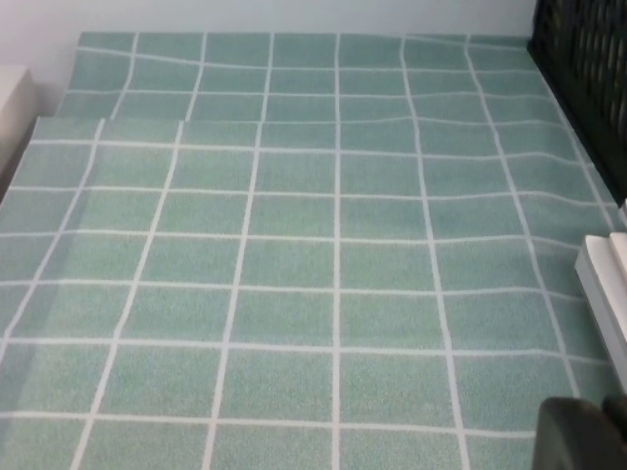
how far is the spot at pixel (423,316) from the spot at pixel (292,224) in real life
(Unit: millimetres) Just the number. 98
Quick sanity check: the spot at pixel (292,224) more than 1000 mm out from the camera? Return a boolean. false
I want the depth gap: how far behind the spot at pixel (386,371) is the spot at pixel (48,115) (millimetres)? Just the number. 305
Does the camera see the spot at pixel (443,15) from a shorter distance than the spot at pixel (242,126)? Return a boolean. false
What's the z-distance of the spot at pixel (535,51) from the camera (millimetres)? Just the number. 596
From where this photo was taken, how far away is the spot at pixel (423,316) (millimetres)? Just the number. 361
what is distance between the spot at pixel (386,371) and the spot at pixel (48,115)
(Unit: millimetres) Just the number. 427
